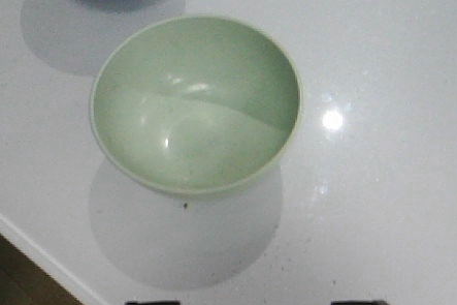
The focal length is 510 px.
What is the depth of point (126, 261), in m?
0.34
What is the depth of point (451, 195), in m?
0.35
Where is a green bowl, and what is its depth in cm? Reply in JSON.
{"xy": [196, 98], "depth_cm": 37.9}
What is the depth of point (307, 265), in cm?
33.9
